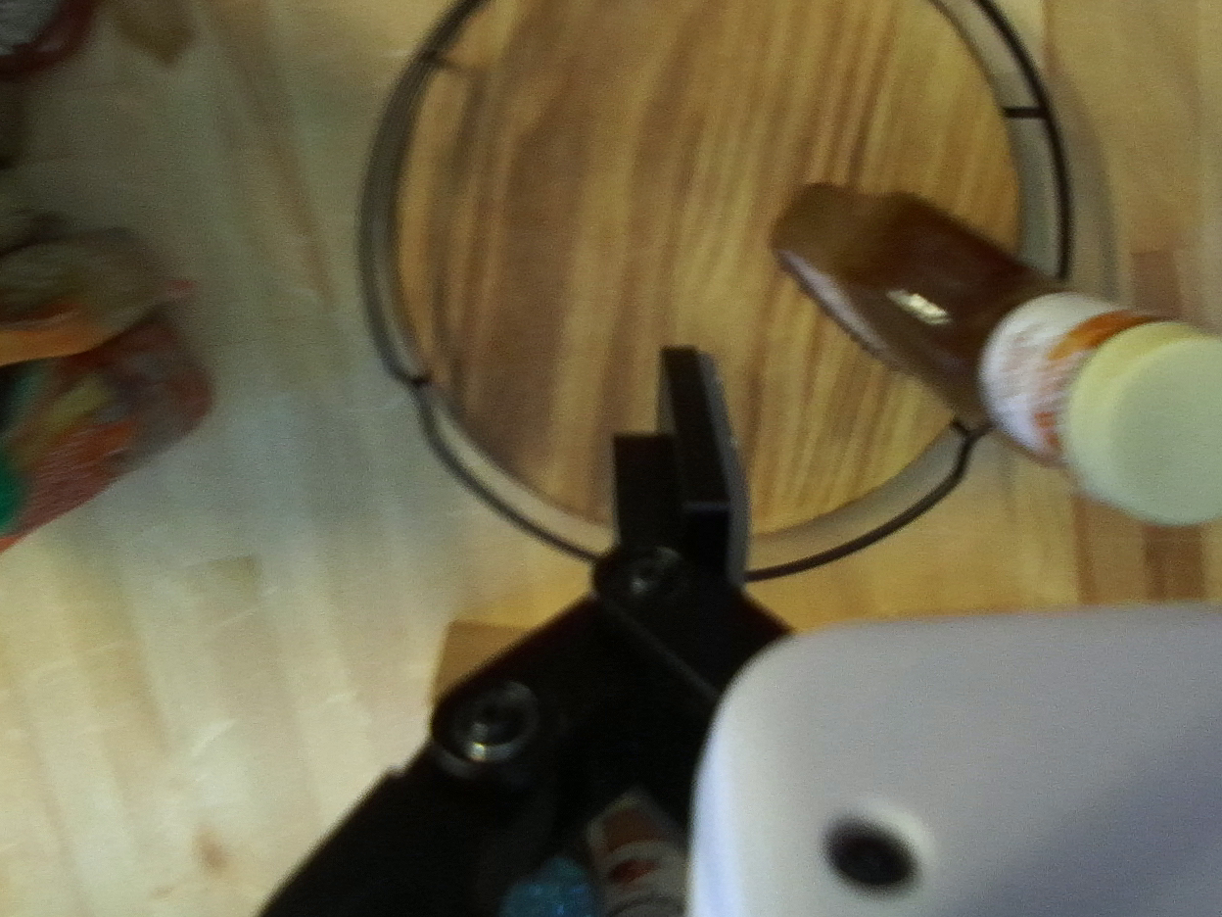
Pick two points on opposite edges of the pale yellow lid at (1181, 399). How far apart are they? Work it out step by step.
Physical size: about 3.4 cm
Edge pixels: (1142, 518), (1204, 332)
Size in the image = sqrt((1204 - 1142)^2 + (518 - 332)^2) = 196 px
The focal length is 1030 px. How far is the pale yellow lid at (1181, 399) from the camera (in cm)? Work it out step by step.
Depth = focal length * physical size / size in the image = 1030 * 3.4 / 196 = 17.9 cm
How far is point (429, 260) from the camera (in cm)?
37.5
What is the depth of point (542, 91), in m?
0.360
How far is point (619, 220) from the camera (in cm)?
37.1
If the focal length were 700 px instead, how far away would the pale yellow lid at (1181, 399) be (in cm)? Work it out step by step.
Depth = focal length * physical size / size in the image = 700 * 3.4 / 196 = 12.1 cm
